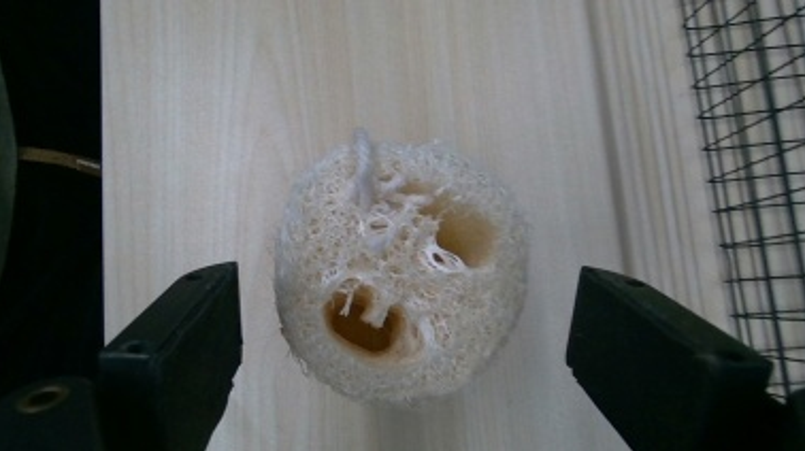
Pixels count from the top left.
[INFO] the loofah span across (millimetres): 57
[INFO] the loofah distance from viewpoint (millimetres): 102
